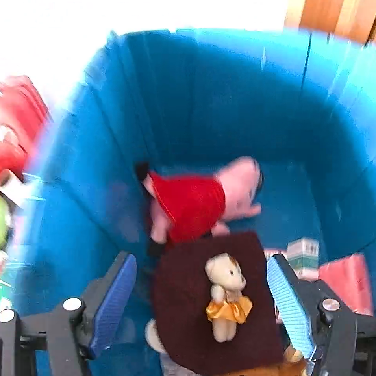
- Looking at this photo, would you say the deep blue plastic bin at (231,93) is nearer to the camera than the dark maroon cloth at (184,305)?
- No
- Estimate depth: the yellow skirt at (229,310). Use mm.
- 258 millimetres or so.
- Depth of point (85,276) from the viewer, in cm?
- Roughly 16.2 centimetres from the viewpoint.
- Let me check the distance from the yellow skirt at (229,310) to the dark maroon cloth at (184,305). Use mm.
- Best guess: 55 millimetres.
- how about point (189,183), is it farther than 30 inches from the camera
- No
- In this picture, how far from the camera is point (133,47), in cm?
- Around 28.3 centimetres.
